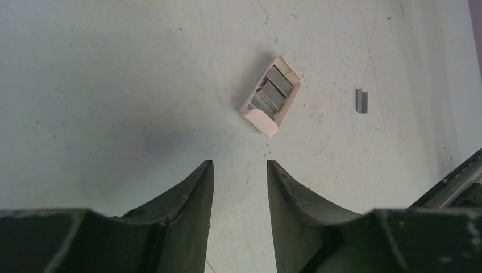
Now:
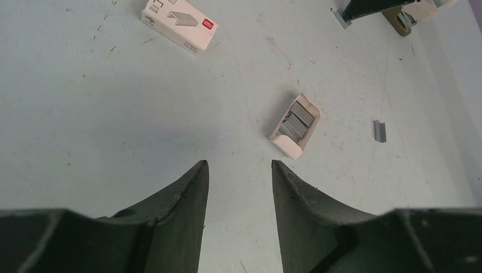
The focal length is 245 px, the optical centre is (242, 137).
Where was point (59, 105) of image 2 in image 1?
out of view
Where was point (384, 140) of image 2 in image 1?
[365, 111]
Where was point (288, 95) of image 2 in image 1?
[264, 58]
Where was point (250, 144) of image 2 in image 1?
[217, 118]
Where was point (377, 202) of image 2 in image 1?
[353, 177]
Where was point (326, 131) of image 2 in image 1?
[305, 102]
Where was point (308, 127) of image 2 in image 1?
[286, 97]
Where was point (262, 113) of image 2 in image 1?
[232, 80]
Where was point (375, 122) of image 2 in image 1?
[357, 91]
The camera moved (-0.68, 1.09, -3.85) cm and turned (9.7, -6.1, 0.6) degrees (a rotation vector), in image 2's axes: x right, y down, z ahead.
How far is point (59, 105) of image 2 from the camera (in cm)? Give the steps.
Match in image 1: out of view, so can't triangulate
Depth ~ 15.9 cm
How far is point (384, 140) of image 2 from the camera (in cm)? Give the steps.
Match in image 1: (365, 111)
Lens distortion: small
With the camera's turn undone = (365, 111) rotated by (-9.7, 6.1, -0.6) degrees = (399, 151)
Parallax in x = 399 - 384 = 15 px
Pixels from centre = 399 - 242 = 157 px
Depth = (focal length * move right - pixels from centre * move ahead) / parallax = (245 * (-0.68) - 157 * (-3.85)) / 15 = (-166.6 - (-604.45)) / 15 = 437.85 / 15 = 29.2 cm
